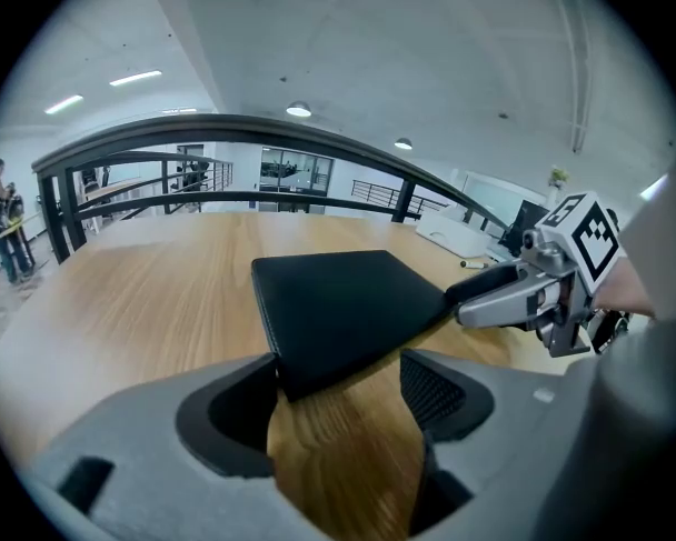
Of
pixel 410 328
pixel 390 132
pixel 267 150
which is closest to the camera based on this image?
pixel 410 328

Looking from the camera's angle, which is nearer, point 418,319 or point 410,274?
point 418,319

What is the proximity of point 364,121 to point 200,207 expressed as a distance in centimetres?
560.9

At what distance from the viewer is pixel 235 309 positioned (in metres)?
0.135

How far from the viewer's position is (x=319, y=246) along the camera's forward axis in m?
0.290

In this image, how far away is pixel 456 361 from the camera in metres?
0.063

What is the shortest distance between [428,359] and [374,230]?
1.379ft

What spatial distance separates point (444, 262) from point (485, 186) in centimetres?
665.8

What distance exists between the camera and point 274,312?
0.394 feet

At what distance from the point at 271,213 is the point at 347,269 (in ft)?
1.133

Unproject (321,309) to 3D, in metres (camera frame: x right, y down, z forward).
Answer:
(-0.013, 0.030, 0.128)

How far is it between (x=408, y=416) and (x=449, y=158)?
650.4 centimetres

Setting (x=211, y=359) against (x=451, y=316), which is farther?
(x=451, y=316)

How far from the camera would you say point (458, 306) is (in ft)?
0.501

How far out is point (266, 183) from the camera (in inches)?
250.95

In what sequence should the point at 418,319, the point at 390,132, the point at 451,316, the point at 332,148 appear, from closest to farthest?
the point at 418,319 < the point at 451,316 < the point at 332,148 < the point at 390,132

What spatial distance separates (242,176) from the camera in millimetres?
5780

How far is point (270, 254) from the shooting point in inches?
9.08

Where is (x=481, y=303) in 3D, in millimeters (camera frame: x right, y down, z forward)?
(136, 32, 129)

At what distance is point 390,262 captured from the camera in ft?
0.668

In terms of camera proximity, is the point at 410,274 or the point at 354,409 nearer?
the point at 354,409

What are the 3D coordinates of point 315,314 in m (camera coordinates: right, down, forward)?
(-0.017, 0.034, 0.123)

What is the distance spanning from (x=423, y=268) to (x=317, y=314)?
254mm
